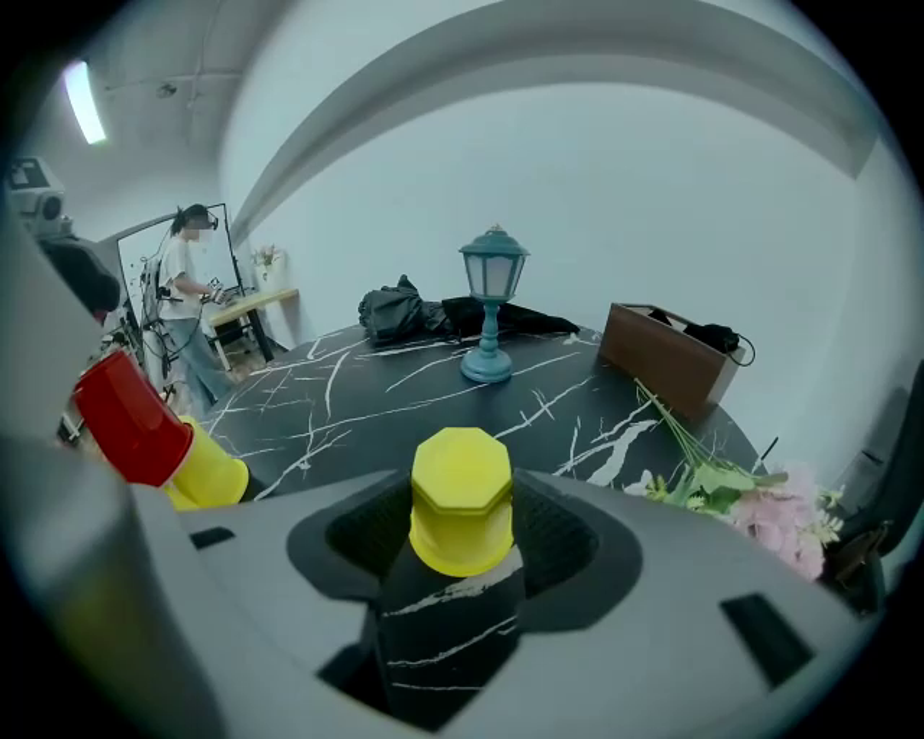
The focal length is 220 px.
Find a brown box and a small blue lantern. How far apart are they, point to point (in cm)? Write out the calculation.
Brown box: pixel (633, 339), depth: about 28.5 cm
Small blue lantern: pixel (495, 257), depth: about 21.2 cm
Gap in the image plane: about 24.2 cm
Depth gap = 28.5 - 21.2 = 7.3 cm
Straight-line distance = sqrt(gap in the image plane^2 + depth gap^2) = sqrt(24.2^2 + 7.3^2) = 25.3 cm
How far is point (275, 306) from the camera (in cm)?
167.5
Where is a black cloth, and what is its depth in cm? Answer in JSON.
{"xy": [393, 313], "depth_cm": 39.9}
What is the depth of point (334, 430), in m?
0.213
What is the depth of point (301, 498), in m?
0.061
